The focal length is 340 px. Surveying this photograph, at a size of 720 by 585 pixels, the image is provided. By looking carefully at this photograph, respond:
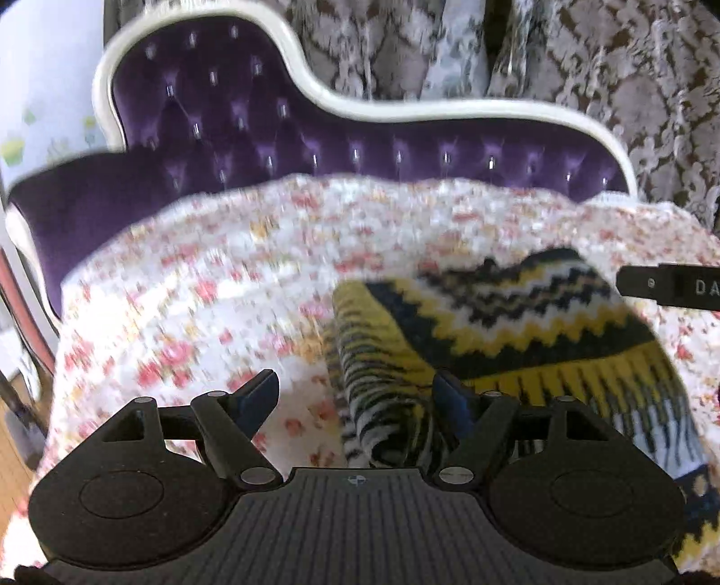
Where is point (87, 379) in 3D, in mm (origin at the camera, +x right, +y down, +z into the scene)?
(-306, 88, 285)

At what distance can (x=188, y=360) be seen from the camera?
23.3 cm

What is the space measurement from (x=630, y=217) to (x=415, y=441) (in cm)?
68.3

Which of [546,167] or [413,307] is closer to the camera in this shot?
[413,307]

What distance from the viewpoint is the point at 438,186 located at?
1.842ft

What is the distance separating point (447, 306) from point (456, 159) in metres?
0.510

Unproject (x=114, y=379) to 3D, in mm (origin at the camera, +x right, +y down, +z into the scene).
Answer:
(-190, 61, 209)

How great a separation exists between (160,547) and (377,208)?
475 mm

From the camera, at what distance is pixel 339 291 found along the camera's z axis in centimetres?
22.8

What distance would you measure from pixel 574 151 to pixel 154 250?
0.779 m

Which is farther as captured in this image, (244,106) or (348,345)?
(244,106)

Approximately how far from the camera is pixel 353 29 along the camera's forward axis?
53.1 cm

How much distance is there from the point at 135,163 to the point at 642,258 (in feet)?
2.896

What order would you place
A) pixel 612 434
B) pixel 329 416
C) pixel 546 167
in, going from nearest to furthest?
pixel 612 434 < pixel 329 416 < pixel 546 167

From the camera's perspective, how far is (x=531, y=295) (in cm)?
20.3

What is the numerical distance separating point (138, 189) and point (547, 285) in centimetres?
65.9

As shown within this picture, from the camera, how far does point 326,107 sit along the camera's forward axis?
625 millimetres

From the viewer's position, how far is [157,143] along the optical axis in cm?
54.7

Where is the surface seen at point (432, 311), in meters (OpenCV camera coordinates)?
(0.046, 0.006, 0.200)

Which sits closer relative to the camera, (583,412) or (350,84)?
(583,412)

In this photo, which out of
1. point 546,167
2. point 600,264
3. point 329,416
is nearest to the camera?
point 329,416

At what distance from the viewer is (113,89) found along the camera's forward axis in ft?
1.455

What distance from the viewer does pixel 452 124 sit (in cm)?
58.3
